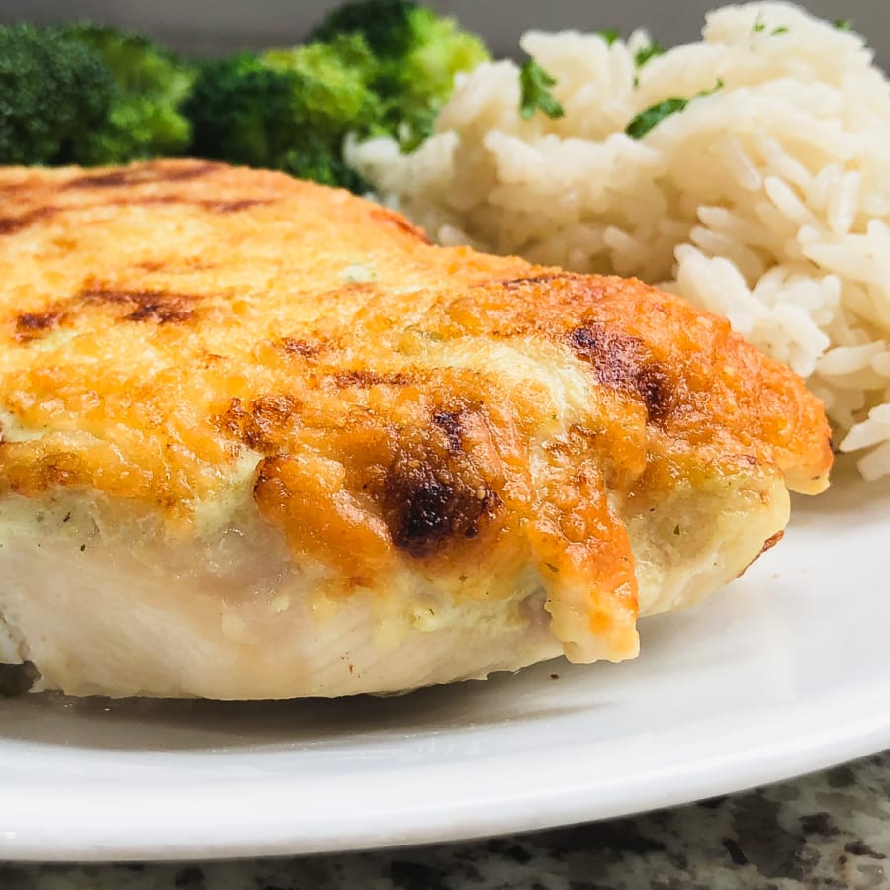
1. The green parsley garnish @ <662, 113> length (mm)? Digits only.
16
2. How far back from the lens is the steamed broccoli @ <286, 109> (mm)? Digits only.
290
